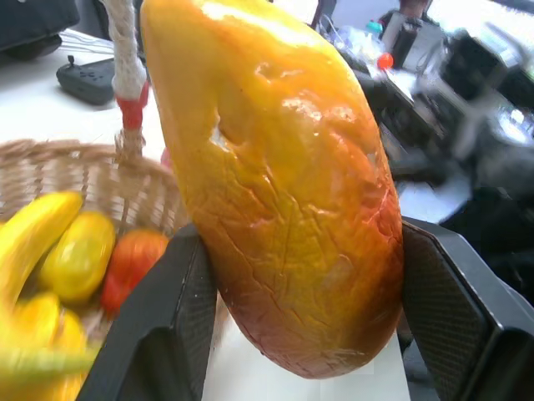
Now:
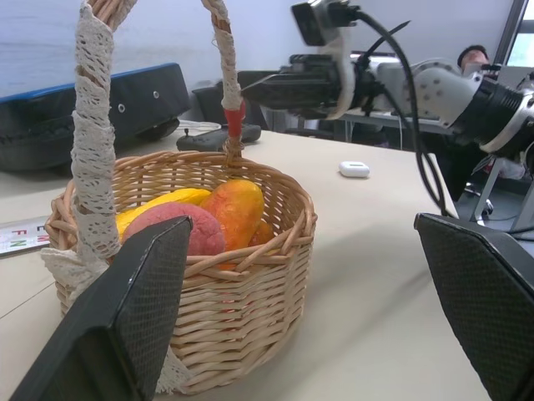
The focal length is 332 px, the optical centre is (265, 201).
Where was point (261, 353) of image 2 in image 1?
out of view
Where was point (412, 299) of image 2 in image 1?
hidden
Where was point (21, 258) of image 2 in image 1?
out of view
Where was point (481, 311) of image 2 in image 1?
on the gripper
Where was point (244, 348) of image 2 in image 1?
out of view
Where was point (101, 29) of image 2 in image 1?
out of view
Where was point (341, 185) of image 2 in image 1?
hidden
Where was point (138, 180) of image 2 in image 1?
out of view
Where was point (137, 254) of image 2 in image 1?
on the gripper
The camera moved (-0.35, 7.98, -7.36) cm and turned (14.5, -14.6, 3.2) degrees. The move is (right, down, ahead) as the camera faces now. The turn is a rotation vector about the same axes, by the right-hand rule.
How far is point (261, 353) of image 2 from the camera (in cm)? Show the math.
Same point in image 1: out of view, so can't triangulate
Estimated depth ≈ 22.5 cm
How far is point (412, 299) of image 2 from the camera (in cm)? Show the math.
Same point in image 1: hidden, so can't triangulate
Estimated depth ≈ 31.5 cm
